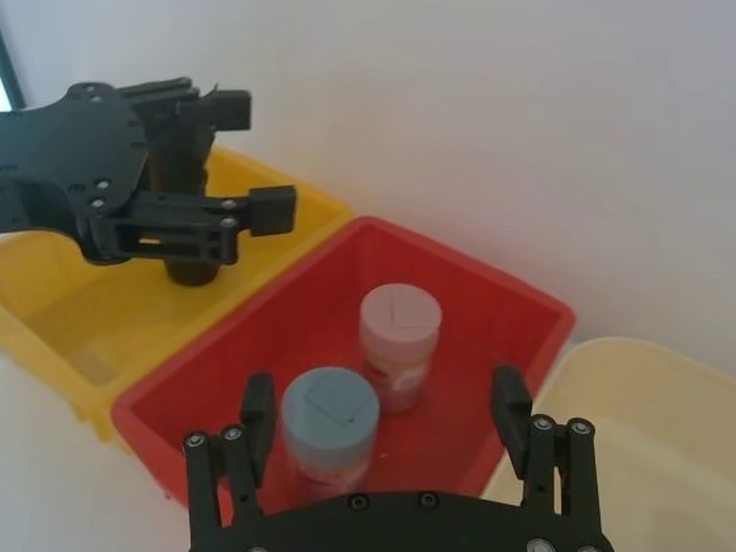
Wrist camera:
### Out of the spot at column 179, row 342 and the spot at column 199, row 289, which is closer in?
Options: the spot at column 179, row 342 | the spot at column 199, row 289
the spot at column 179, row 342

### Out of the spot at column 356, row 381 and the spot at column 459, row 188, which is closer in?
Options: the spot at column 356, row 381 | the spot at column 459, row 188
the spot at column 356, row 381

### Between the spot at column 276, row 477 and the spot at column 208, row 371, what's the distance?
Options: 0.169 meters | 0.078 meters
0.078 meters

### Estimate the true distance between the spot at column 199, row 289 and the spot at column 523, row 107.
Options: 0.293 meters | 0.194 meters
0.293 meters

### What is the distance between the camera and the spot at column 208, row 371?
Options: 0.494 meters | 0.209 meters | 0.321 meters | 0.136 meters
0.321 meters

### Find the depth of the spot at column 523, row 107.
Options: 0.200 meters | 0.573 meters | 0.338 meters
0.338 meters

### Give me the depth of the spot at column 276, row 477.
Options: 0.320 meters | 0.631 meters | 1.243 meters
0.320 meters

